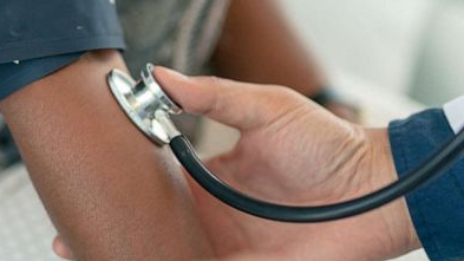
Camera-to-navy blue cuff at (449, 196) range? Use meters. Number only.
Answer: 1.014
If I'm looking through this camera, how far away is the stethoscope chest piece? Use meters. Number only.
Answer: 0.978
